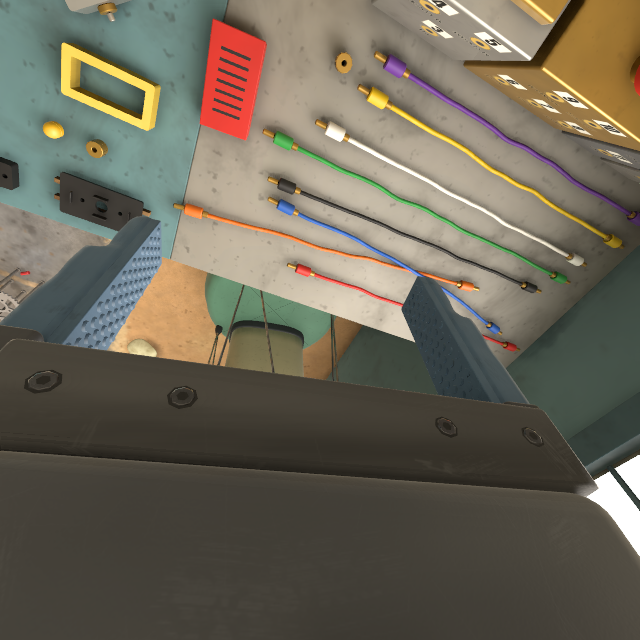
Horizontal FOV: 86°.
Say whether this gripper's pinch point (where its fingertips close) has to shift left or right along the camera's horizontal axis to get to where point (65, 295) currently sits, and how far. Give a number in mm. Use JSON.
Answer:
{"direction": "left", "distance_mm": 53}

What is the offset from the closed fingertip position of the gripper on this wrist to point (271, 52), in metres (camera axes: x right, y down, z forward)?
(-0.045, -0.288, 0.242)

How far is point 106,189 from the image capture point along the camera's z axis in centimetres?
45.9

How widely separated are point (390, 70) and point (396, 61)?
0.010 meters

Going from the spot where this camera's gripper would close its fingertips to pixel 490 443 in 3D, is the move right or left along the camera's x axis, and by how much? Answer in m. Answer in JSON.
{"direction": "right", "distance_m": 0.045}

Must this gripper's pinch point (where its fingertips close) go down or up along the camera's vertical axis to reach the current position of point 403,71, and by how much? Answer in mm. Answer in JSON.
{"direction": "up", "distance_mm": 271}

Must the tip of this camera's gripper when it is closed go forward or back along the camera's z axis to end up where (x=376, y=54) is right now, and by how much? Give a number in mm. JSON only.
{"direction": "forward", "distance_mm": 241}

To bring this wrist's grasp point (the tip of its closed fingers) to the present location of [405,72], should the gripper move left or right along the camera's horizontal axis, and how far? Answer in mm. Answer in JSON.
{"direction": "right", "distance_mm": 113}

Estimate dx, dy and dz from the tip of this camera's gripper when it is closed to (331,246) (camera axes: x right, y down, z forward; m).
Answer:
(0.030, -0.096, 0.397)

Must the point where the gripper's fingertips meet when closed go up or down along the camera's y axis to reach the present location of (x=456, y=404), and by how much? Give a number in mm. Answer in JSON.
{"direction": "down", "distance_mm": 41}

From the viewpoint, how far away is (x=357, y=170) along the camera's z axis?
479 mm

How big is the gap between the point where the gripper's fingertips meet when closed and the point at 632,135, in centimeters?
38.1

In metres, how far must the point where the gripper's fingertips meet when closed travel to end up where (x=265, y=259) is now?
0.417

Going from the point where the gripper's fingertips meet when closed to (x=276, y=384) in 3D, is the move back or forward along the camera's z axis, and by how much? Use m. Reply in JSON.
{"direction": "back", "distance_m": 0.086}

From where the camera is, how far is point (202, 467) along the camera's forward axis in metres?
0.050

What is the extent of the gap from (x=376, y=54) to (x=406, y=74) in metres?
0.042

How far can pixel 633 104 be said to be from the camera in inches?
11.94

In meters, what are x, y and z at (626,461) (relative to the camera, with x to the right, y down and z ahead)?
(0.507, 0.234, 0.561)

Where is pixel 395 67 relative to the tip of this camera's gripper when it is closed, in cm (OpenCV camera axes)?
(10.0, -27.3, 24.6)
